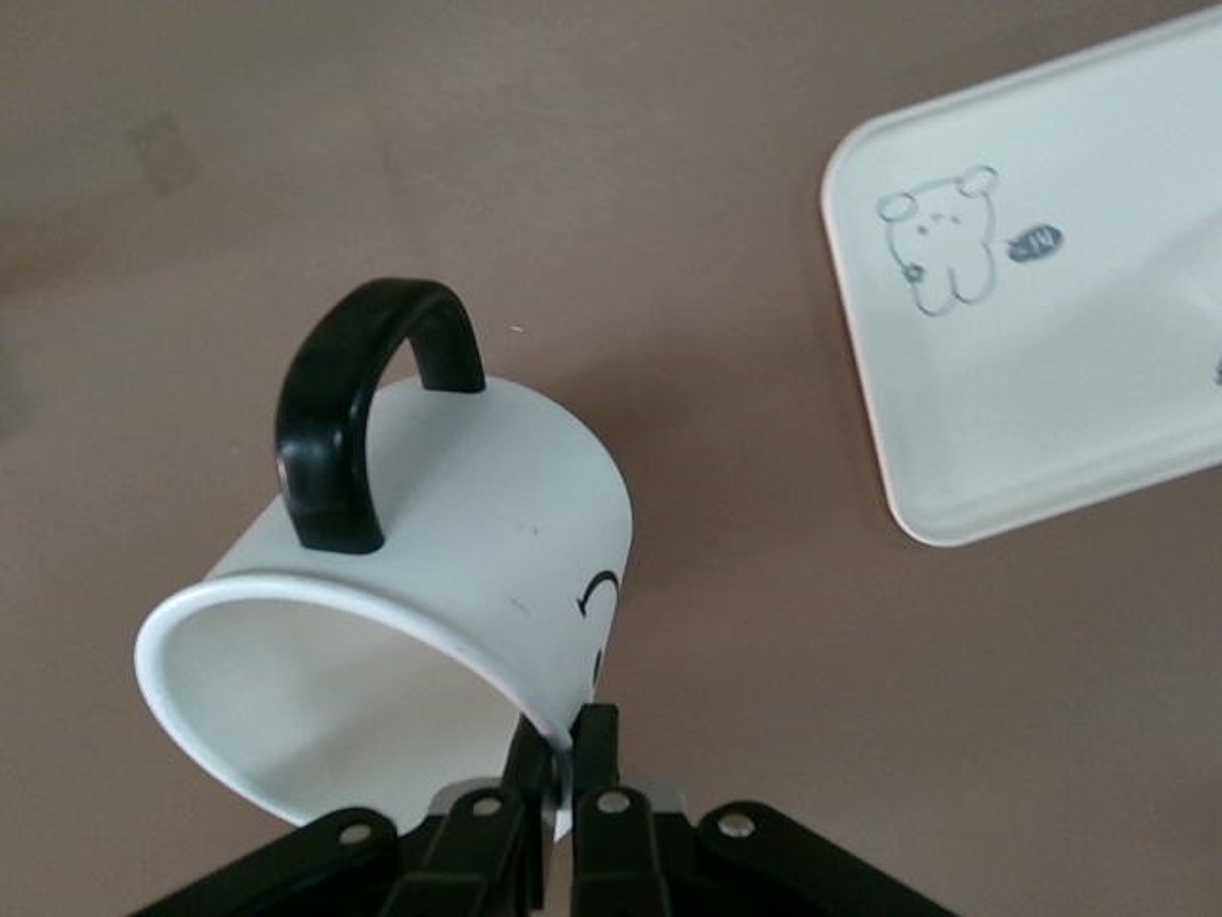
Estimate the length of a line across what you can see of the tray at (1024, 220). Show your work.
Actual size ≈ 22.1 cm
Edges: (1014, 75), (1109, 496)
Apparent size = √((1109 - 1014)² + (496 - 75)²) = 432 px
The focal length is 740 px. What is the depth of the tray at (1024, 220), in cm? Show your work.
Distance from the camera = focal length × actual size / apparent size = 740 × 22.1 / 432 = 37.9 cm
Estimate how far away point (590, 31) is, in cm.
32.9
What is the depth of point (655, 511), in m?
0.39
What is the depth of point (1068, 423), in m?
0.39
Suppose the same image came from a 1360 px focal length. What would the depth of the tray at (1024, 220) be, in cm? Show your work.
Distance from the camera = focal length × actual size / apparent size = 1360 × 22.1 / 432 = 69.6 cm
